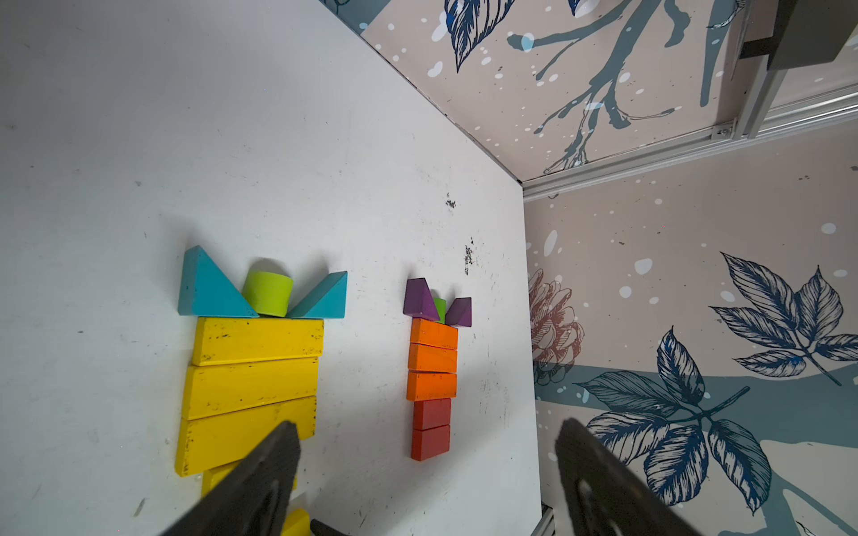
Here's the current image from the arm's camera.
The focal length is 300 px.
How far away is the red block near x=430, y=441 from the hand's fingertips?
~0.310 metres
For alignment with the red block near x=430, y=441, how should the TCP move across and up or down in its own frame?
right by 0.004 metres; down by 0.259 metres
